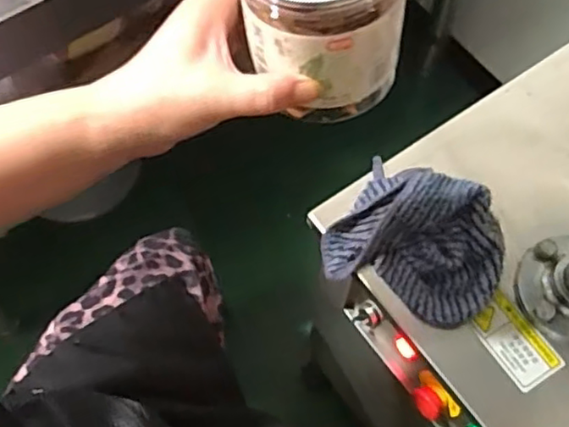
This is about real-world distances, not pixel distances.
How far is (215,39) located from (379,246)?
12.14 inches

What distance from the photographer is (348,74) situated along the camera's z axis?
1.144 ft

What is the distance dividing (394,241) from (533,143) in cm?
20.4

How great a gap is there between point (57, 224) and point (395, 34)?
1.092m

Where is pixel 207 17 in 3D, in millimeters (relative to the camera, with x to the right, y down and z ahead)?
(-42, -103, 352)

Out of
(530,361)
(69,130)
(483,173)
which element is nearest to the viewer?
(69,130)

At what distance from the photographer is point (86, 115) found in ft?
1.146

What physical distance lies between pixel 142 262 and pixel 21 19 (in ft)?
0.898

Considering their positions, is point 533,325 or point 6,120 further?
point 533,325

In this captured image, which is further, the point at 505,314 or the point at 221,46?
the point at 505,314

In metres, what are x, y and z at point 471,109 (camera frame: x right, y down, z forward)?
(0.198, -0.106, 0.697)

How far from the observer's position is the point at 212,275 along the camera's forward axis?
0.743 m

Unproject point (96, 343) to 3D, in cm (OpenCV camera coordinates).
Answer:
(-18.9, 13.2, 60.4)

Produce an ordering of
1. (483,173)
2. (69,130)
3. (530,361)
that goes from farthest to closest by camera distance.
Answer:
1. (483,173)
2. (530,361)
3. (69,130)

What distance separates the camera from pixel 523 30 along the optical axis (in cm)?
124.7

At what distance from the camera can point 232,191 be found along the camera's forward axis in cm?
134.3

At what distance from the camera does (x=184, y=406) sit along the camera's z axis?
59.6 centimetres

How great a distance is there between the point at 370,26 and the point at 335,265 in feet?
1.056

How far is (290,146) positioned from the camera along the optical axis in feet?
4.468

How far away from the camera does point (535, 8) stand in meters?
1.218

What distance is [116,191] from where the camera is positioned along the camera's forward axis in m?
1.326

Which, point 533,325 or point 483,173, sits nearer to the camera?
point 533,325

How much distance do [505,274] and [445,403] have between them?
170mm
